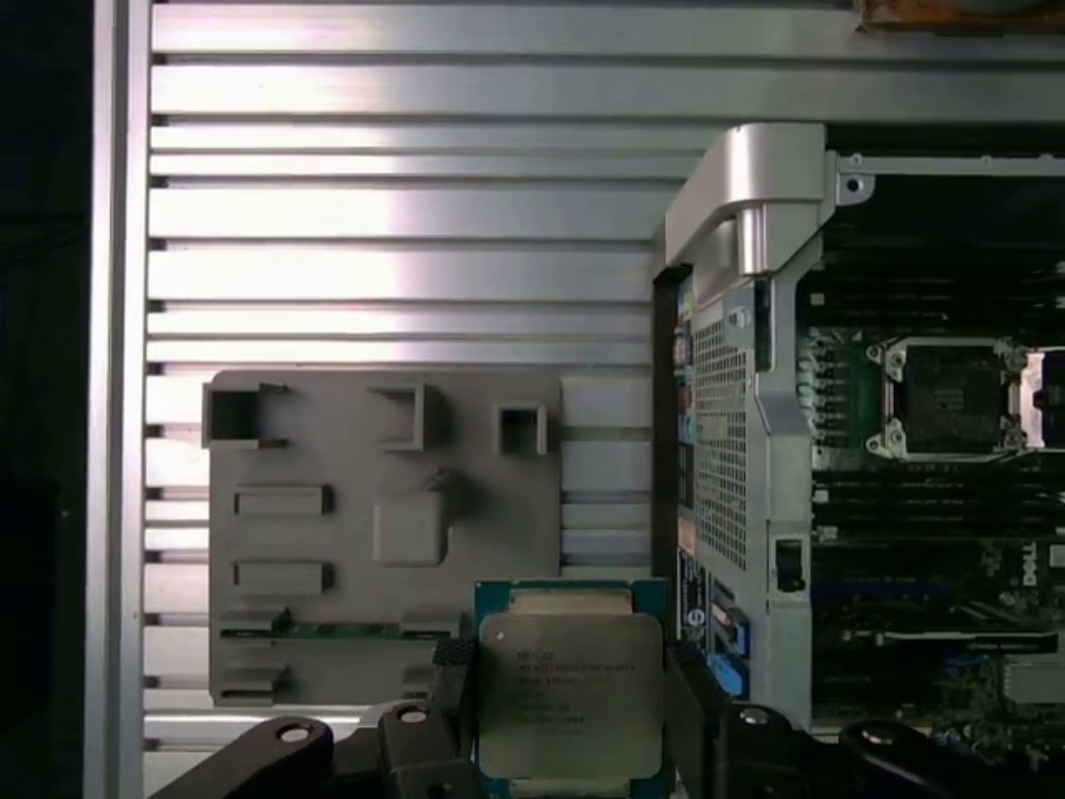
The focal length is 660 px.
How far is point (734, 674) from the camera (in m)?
0.28
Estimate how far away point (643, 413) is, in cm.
41.9
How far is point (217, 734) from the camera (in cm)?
41.4
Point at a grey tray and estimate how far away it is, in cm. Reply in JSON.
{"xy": [400, 533], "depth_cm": 27.1}
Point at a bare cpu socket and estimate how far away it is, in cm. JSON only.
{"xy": [942, 397], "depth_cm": 39.6}
